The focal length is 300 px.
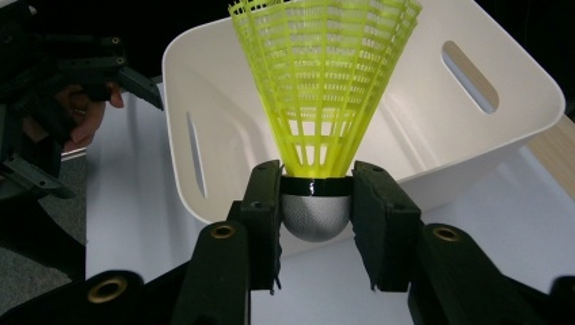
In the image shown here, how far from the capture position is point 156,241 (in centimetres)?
31.0

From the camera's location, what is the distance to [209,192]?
0.792 feet

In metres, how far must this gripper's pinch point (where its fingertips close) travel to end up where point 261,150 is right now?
0.24

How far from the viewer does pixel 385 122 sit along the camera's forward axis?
358 millimetres

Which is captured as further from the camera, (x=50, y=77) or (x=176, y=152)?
(x=50, y=77)

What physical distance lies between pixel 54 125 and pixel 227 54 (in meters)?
0.17

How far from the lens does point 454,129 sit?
0.966 feet

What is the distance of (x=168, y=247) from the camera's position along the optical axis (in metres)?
0.31

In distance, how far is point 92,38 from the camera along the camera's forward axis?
24.1 cm

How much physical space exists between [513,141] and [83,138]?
13.96 inches

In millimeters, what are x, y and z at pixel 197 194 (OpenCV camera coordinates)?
(-59, 20, 194)

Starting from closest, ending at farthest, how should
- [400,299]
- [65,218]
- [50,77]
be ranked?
[50,77] < [400,299] < [65,218]

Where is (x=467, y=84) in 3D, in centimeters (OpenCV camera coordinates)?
(23.4, -10.2, 37.8)

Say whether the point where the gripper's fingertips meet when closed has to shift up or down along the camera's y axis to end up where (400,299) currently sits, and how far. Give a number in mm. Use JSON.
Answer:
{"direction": "down", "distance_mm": 118}

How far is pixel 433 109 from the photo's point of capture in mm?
318

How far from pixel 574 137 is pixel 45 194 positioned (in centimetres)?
55.5

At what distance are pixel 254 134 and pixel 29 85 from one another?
0.686 feet

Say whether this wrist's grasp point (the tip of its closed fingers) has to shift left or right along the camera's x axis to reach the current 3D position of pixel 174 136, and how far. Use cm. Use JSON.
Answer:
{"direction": "left", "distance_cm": 8.5}

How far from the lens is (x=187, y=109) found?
0.839ft

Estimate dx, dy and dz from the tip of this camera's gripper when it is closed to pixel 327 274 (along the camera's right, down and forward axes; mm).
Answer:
(31, 99, 172)

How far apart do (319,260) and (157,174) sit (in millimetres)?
211

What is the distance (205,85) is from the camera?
0.942 ft

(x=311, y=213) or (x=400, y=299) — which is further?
(x=400, y=299)

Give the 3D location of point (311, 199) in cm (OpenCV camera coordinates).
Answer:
(0.7, 1.1, 8.5)

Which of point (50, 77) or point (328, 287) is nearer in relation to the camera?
point (50, 77)

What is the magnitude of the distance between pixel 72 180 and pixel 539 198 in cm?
137.7

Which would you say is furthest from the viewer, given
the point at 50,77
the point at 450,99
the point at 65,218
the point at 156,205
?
the point at 65,218
